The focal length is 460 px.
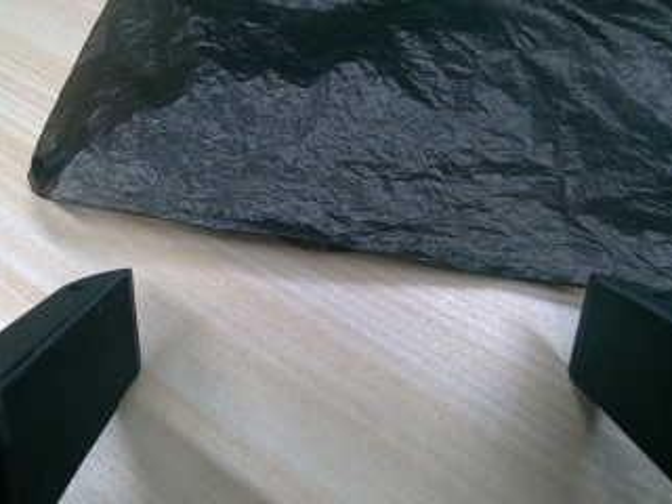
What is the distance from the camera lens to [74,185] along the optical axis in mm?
118

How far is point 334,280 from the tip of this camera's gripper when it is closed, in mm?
6

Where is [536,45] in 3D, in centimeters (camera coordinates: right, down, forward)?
(6.0, -6.3, 14.1)

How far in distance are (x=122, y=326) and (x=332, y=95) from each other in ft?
0.282

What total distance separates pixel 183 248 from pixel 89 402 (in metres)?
0.058

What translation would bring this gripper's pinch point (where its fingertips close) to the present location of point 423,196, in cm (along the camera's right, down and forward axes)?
(2.1, -2.1, 1.1)

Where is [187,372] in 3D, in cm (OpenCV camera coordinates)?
(-3.5, 2.9, 10.6)

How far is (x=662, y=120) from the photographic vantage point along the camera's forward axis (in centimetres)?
13.2

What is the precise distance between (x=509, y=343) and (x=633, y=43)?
107 mm

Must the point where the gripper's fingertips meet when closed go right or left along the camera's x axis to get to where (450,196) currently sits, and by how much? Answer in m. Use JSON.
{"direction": "right", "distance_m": 0.029}

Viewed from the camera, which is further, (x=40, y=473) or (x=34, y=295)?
(x=34, y=295)

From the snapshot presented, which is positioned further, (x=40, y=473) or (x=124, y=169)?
(x=124, y=169)

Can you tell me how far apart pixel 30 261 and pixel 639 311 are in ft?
0.439

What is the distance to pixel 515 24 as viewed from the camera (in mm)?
142

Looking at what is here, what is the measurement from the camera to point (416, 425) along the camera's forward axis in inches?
4.10

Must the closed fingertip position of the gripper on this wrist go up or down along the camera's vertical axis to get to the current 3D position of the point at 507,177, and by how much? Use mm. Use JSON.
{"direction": "up", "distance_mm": 27}

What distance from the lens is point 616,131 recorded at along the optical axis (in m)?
0.130

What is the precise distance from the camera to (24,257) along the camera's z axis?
0.114 meters

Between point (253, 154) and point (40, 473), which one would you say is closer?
point (40, 473)

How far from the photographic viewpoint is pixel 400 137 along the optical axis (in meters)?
0.129

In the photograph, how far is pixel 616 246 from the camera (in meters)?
0.122

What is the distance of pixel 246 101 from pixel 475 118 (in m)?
0.065

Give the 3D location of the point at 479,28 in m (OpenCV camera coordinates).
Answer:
(0.043, -0.068, 0.140)

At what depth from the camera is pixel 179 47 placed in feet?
0.437
